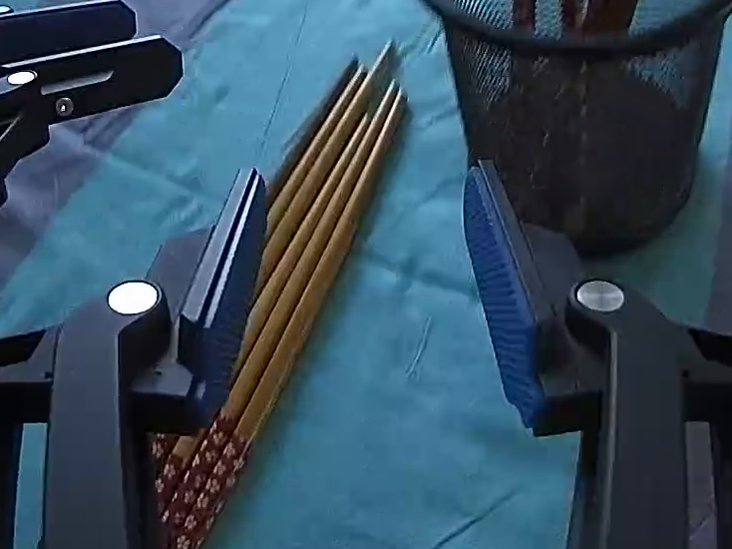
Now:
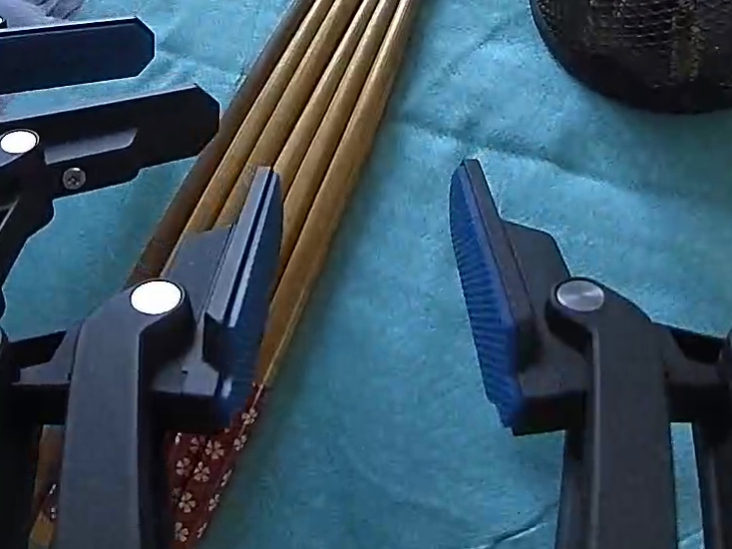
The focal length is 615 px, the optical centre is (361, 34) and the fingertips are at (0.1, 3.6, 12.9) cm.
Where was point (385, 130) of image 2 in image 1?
[349, 263]
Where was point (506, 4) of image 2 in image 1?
[448, 167]
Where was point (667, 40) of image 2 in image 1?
[565, 203]
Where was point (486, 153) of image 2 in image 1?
[420, 285]
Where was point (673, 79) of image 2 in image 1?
[569, 233]
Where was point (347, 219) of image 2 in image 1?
[315, 332]
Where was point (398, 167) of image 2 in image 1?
[356, 294]
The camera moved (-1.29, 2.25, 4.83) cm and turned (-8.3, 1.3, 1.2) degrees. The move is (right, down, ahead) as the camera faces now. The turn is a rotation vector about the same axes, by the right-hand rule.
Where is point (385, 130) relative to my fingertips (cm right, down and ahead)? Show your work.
In image 1: (349, 263)
Lens distortion: small
With the camera's turn undone = (349, 263) rotated by (8.3, -1.3, -1.2) degrees = (339, 167)
Shift in x = 339 - 385 = -46 px
Pixels from centre = 339 - 361 = -22 px
Depth = (focal length * move right - pixels from centre * move ahead) / shift = (615 * (-1.29) - (-22) * 4.83) / (-46) = (-793.35 - (-106.26)) / (-46) = -687.09 / (-46) = 14.9 cm
Right of the camera = (x - centre x) * depth / focal length = (385 - 361) * 14.9 / 615 = 0.6 cm
Down from the camera = (y - centre y) * depth / focal length = (130 - 34) * 14.9 / 615 = 2.3 cm
From the fingertips = (right, down, depth) - fingertips = (0.6, 2.3, 14.9) - (0.1, 3.6, 12.9) = (0.5, -1.3, 2.0) cm
Between the fingers? no
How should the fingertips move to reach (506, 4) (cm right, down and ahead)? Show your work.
In image 1: (448, 167)
Lens distortion: small
With the camera's turn undone = (448, 167) rotated by (8.3, -1.3, -1.2) degrees = (434, 74)
Shift in x = 434 - 506 = -72 px
Pixels from centre = 434 - 361 = 73 px
Depth = (focal length * move right - pixels from centre * move ahead) / shift = (615 * (-1.29) - 73 * 4.83) / (-72) = (-793.35 - 352.59) / (-72) = -1145.94 / (-72) = 15.9 cm
Right of the camera = (x - centre x) * depth / focal length = (506 - 361) * 15.9 / 615 = 3.7 cm
Down from the camera = (y - centre y) * depth / focal length = (4 - 34) * 15.9 / 615 = -0.8 cm
From the fingertips = (right, down, depth) - fingertips = (3.7, -0.8, 15.9) - (0.1, 3.6, 12.9) = (3.6, -4.4, 3.0) cm
Between the fingers? no
